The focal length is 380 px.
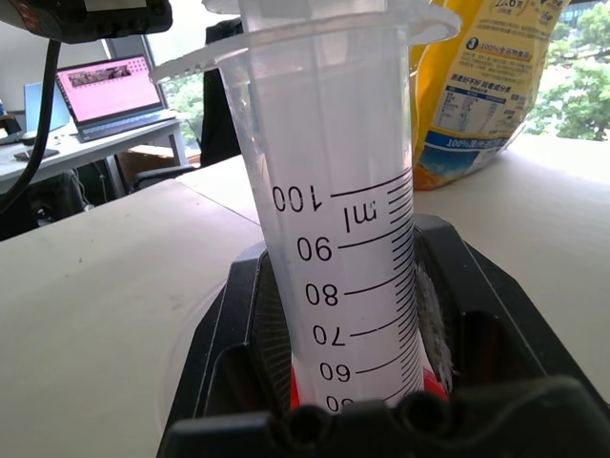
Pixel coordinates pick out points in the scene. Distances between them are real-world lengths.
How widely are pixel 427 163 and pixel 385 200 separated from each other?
1.121 feet

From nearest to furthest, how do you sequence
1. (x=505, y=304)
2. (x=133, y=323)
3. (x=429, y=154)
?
(x=505, y=304) < (x=133, y=323) < (x=429, y=154)

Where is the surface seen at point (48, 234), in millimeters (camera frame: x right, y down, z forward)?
(-299, 6, 441)

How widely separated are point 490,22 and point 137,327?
1.197 ft

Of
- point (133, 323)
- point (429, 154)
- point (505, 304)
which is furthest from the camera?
point (429, 154)

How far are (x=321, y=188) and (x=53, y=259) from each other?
1.336ft

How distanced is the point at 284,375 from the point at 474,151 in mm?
364

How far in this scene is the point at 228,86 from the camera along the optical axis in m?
0.072

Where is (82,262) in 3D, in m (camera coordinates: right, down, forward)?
(-0.215, 0.033, 0.367)

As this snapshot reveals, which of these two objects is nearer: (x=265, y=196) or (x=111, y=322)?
(x=265, y=196)

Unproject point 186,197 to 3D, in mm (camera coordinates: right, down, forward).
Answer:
(-153, -42, 506)

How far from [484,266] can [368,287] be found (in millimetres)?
22

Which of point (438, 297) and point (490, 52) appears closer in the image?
point (438, 297)

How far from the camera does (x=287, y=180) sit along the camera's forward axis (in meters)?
0.071

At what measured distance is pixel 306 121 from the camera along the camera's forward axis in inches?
2.63

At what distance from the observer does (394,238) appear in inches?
2.95

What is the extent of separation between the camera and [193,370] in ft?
0.204

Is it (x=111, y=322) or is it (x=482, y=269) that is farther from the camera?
(x=111, y=322)

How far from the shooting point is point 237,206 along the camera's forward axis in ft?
1.526

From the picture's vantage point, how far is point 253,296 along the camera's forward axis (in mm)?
71

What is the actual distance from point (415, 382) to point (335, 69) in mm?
75

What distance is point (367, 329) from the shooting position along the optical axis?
3.18 inches

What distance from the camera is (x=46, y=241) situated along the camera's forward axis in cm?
42.2
